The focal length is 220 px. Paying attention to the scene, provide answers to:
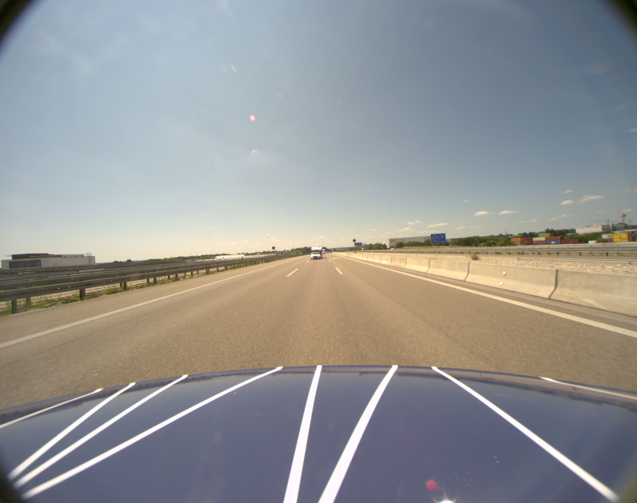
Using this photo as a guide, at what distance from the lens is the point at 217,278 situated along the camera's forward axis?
15.8 m

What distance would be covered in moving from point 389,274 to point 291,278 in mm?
6209

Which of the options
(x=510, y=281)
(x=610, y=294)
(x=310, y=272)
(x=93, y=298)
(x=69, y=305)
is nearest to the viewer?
(x=610, y=294)

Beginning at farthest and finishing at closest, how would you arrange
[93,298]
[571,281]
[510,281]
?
[93,298] → [510,281] → [571,281]

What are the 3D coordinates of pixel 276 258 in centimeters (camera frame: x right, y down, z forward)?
(-960, 101, 5016)

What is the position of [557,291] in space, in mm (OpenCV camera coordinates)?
(6202, 990, 5846)

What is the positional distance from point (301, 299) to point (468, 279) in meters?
7.05

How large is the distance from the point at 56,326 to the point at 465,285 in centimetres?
1336

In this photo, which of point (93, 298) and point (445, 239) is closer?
point (93, 298)

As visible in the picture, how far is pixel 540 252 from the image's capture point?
25419mm

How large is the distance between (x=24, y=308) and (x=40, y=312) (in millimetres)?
753

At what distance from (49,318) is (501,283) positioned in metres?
14.3

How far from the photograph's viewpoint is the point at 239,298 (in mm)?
8431

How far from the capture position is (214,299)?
828 cm

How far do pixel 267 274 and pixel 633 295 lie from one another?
16.5 metres

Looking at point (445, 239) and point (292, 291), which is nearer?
point (292, 291)

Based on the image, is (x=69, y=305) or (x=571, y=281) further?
(x=69, y=305)

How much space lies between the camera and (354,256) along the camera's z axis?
43755mm

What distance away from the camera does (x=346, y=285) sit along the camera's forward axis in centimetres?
1045

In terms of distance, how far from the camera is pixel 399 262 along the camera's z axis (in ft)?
59.0

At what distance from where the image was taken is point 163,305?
7.78 meters

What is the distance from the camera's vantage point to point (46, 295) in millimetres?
7780

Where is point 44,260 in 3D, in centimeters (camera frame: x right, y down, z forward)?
(-9393, 234, 7622)
